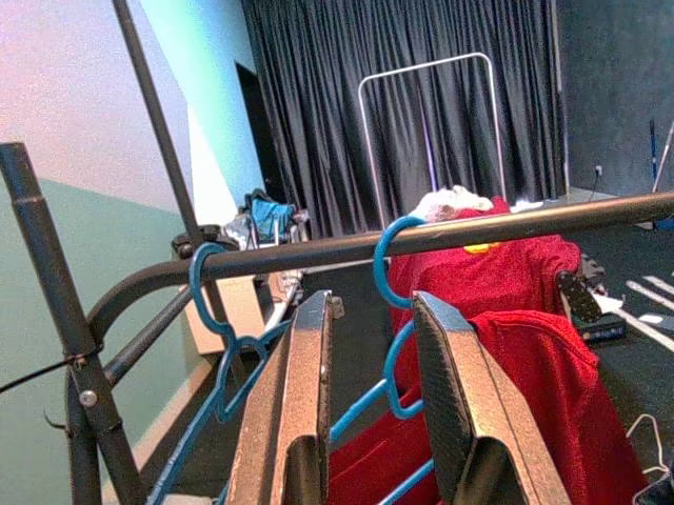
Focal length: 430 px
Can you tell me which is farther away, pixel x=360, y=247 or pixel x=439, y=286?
pixel x=439, y=286
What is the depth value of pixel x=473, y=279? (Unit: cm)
~140 centimetres
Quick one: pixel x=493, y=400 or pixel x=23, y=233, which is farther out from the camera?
pixel x=23, y=233
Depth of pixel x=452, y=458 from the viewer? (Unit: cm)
~8 centimetres
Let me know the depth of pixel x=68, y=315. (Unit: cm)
~29 centimetres
